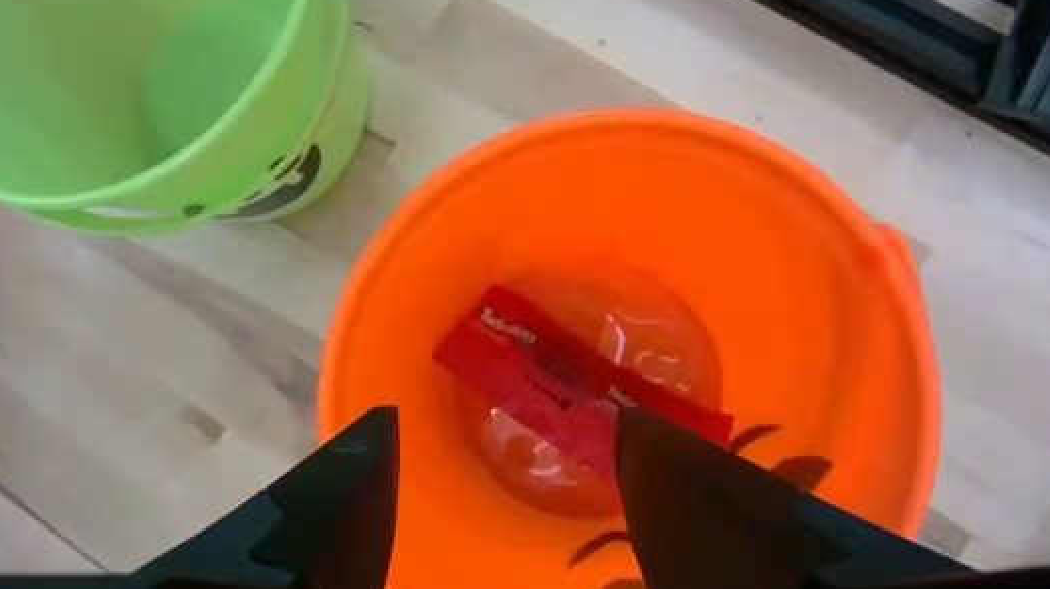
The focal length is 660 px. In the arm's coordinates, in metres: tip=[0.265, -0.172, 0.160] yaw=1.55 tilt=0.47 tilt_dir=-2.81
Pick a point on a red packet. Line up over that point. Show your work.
Red packet: at (570, 384)
Spot straight below the gripper: (554, 413)
Gap right in the image ≈ 0.006 m
Gap up in the image ≈ 0.011 m
Image right, in the arm's axes = (cos(yaw), sin(yaw)) = (cos(1.55), sin(1.55)) = (0.021, 1.000)
Image up, in the arm's axes = (-sin(yaw), cos(yaw)) = (-1.000, 0.021)
Move = gap right * image right + gap up * image up = 0.006 * (0.021, 1.000) + 0.011 * (-1.000, 0.021) = (-0.011, 0.006) m
Goal = tip + move = (0.265, -0.172) + (-0.011, 0.006) = (0.254, -0.166) m
Distance to move = sqrt((-0.011)^2 + 0.006^2) = 0.013 m
Already lined up (within 0.02 m)? 0.013 < 0.02, so yes
